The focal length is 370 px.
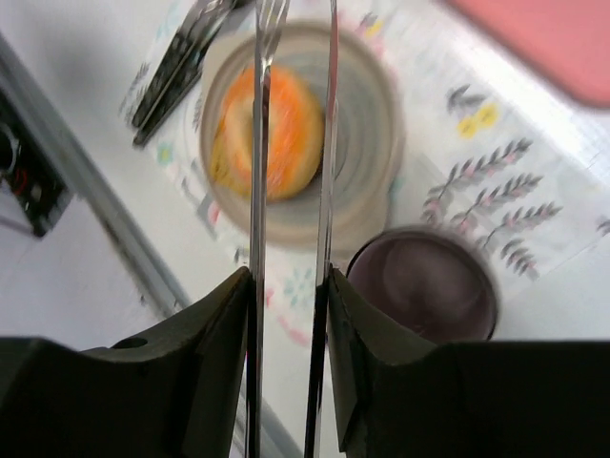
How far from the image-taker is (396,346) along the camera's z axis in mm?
74

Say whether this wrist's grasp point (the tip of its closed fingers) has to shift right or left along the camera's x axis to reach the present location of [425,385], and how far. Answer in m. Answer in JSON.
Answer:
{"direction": "right", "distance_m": 0.019}

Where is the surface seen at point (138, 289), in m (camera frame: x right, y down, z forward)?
(-0.198, 0.065, 0.442)

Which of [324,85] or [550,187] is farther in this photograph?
[324,85]

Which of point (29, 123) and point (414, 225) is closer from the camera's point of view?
point (414, 225)

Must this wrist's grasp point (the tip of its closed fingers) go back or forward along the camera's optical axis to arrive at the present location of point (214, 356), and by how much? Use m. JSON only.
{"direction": "back", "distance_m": 0.064}

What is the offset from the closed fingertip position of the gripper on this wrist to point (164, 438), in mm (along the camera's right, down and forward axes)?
(-18, 18, -86)

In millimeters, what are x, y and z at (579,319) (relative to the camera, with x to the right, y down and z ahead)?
(189, 58, 254)

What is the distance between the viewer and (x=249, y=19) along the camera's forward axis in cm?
33.4

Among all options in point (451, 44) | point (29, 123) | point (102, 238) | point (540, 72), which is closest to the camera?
point (540, 72)

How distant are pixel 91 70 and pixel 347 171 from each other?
0.35 m

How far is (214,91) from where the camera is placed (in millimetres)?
339

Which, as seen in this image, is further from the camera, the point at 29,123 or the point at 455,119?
the point at 29,123

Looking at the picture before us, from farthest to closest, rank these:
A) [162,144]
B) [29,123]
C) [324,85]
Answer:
[29,123] → [162,144] → [324,85]

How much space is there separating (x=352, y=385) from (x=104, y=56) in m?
0.49

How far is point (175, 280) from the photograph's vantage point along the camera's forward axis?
1.362 feet

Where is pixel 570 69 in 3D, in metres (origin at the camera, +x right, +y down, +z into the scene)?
(0.170, -0.106, 0.237)

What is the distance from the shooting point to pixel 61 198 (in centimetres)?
49.0

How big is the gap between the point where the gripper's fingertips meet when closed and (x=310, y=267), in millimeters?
191

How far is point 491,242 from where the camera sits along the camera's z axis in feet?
0.89

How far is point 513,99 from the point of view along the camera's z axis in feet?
0.84

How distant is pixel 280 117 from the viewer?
259 mm

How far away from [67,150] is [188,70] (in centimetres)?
22.8

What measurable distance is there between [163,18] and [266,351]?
0.36 meters

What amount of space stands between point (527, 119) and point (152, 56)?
1.177 ft

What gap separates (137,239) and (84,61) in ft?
0.74

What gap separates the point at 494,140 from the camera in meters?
0.26
